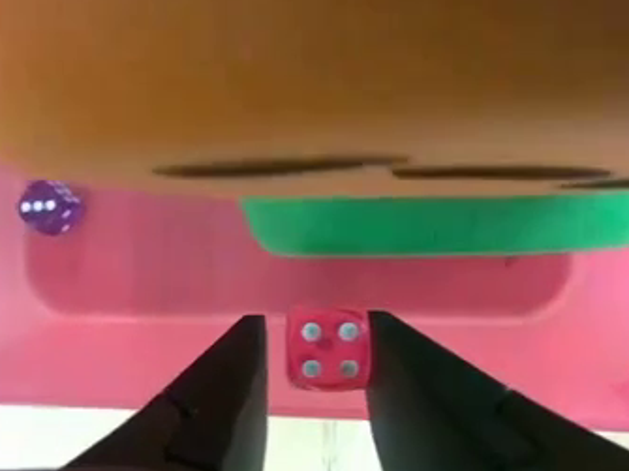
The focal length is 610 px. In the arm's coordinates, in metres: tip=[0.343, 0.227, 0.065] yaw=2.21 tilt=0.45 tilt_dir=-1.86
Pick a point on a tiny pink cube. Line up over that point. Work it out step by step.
Tiny pink cube: at (325, 348)
Where the gripper would land: (327, 349)
Offset right in the picture ≈ 0.002 m
Offset up in the picture ≈ 0.002 m
Picture right, in the arm's axes = (cos(yaw), sin(yaw)) = (cos(2.21), sin(2.21)) = (-0.597, 0.803)
Picture up, in the arm's axes = (-sin(yaw), cos(yaw)) = (-0.803, -0.597)
Move = offset right × picture right + offset up × picture up = 0.002 × (-0.597, 0.803) + 0.002 × (-0.803, -0.597) = (-0.003, 0.000) m
Target = tip + move = (0.343, 0.227) + (-0.003, 0.000) = (0.340, 0.227) m
Length of the move = √((-0.003)² + 0.000²) = 0.003 m
Lined up already (within 0.02 m)? 0.003 < 0.02, so yes
